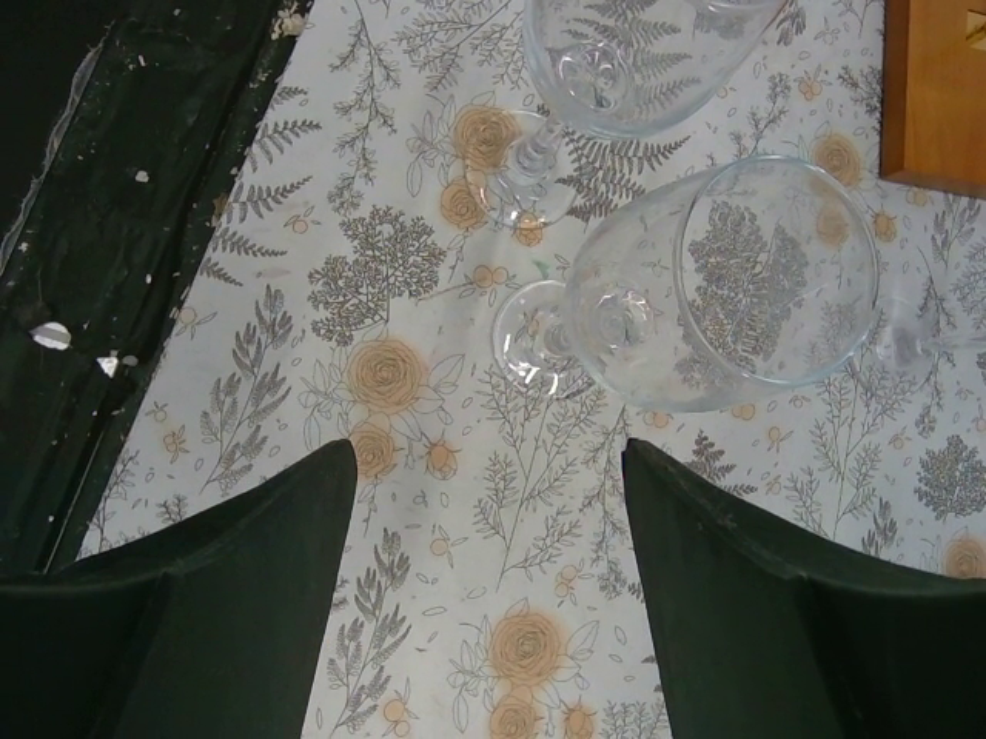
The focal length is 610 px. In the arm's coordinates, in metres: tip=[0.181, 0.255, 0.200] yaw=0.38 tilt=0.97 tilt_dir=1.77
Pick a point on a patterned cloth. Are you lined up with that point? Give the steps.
Patterned cloth: at (355, 280)
Where the gripper would land, going straight down: (406, 434)
Gap right in the image ~ -0.028 m
Gap up in the image ~ 0.083 m
Image right, in the arm's axes = (cos(yaw), sin(yaw)) = (cos(0.38), sin(0.38)) = (0.929, 0.371)
Image up, in the arm's axes = (-sin(yaw), cos(yaw)) = (-0.371, 0.929)
Move = gap right * image right + gap up * image up = -0.028 * (0.929, 0.371) + 0.083 * (-0.371, 0.929) = (-0.057, 0.067) m
New position = tip + move = (0.181, 0.255) + (-0.057, 0.067) = (0.124, 0.322) m
Distance to move = sqrt((-0.057)**2 + 0.067**2) = 0.088 m
Lined up (within 0.02 m)? 0.088 >= 0.02, so no
